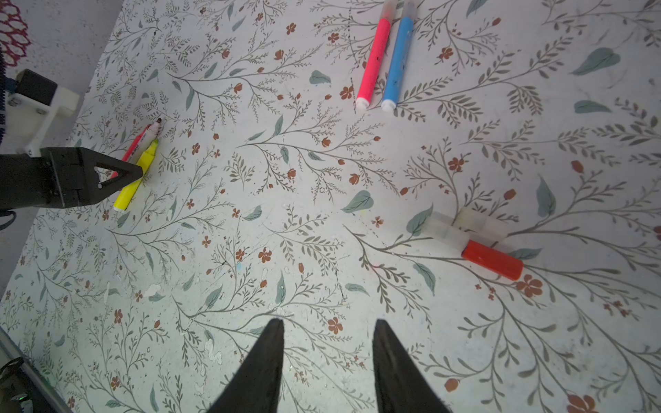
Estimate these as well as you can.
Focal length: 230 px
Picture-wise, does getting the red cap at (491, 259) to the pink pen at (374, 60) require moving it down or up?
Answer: up
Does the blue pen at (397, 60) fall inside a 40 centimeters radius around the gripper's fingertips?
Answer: yes
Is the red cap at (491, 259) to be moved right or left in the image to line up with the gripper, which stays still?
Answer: left
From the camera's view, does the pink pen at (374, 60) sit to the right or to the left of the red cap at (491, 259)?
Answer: left
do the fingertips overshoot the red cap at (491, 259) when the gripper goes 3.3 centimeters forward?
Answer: no
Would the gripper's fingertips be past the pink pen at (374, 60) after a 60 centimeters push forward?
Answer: yes
